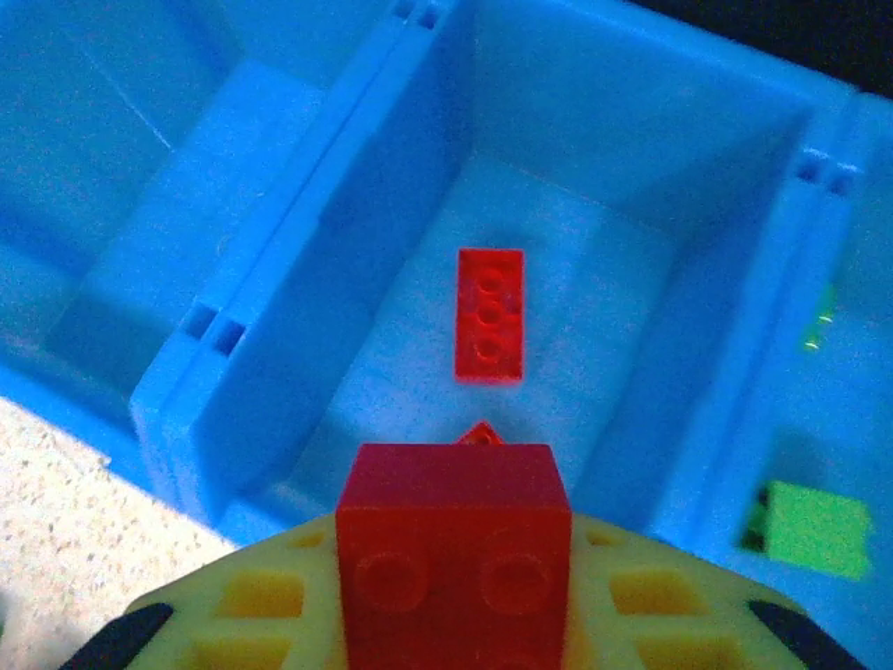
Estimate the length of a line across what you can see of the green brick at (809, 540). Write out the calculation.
True size ~ 3.3 cm
Endpoints: (803, 569), (821, 490)
Size in pixels = sqrt((821 - 803)**2 + (569 - 490)**2) = 81 px
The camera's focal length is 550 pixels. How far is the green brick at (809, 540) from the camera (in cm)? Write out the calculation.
Depth = focal length * true size / size in pixels = 550 * 3.3 / 81 = 22.4 cm
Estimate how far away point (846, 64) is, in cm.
23.5
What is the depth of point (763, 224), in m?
0.18
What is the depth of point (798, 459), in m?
0.26
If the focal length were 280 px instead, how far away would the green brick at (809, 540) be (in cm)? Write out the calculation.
Depth = focal length * true size / size in pixels = 280 * 3.3 / 81 = 11.4 cm
